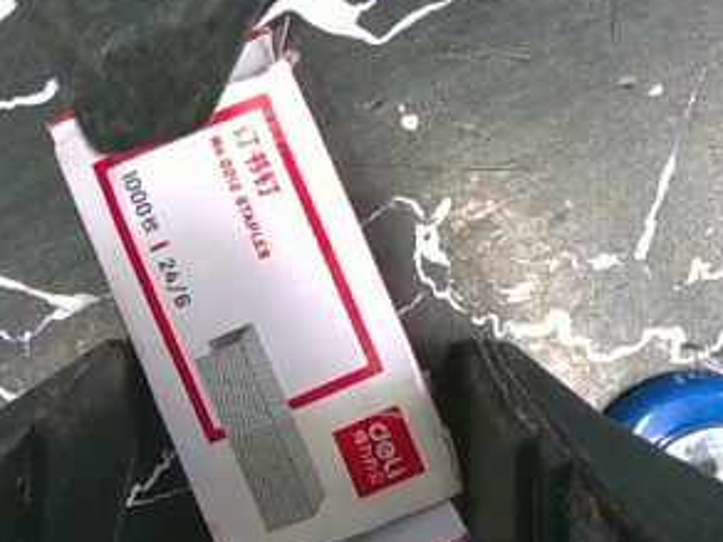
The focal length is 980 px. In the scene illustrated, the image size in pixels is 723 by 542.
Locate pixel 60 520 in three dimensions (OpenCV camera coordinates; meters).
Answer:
(-0.033, 0.027, 0.105)

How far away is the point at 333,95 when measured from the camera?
0.505ft

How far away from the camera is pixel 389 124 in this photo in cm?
15.4

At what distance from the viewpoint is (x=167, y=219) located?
0.141m

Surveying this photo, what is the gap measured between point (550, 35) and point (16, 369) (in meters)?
0.100

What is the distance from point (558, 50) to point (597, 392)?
5.4cm

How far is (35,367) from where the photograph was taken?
0.505 feet

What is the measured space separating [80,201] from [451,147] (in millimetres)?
57

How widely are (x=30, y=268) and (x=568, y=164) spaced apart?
0.087 meters

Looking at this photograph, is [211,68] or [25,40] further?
[25,40]

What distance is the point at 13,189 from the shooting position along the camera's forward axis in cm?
15.3

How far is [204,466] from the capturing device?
0.463ft

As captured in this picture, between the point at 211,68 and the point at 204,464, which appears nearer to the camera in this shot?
the point at 211,68

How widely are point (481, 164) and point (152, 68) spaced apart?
0.245 ft

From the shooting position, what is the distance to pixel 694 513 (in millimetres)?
80

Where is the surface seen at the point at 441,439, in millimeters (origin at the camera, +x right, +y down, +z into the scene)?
(12, 24, 142)

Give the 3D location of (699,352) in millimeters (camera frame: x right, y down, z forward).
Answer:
(53, 13, 155)

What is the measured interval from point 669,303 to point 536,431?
0.060 metres

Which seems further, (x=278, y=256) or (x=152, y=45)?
(x=278, y=256)

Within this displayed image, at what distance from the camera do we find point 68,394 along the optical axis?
0.374 feet

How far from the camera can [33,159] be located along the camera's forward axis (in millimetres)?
153
